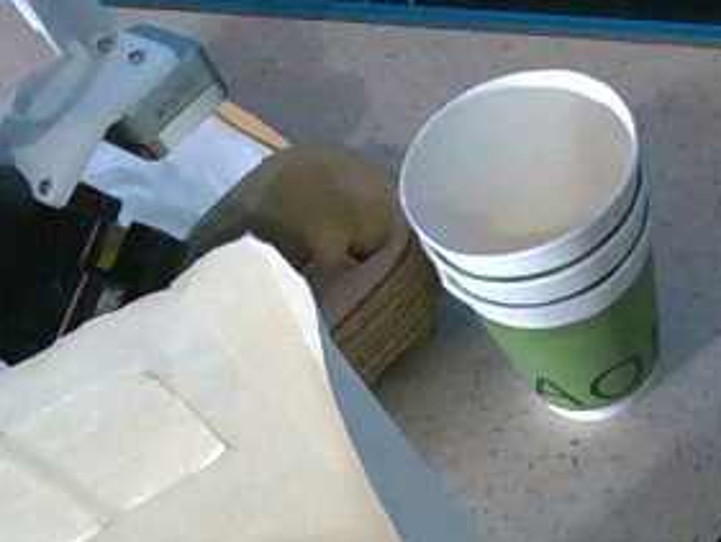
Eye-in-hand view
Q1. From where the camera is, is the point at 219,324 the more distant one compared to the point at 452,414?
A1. nope

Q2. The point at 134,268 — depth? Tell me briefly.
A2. Close to 37.7 centimetres.

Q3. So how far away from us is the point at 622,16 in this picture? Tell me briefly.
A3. About 61.4 centimetres from the camera.

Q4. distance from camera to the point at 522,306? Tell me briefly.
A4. 36.3 centimetres, roughly.

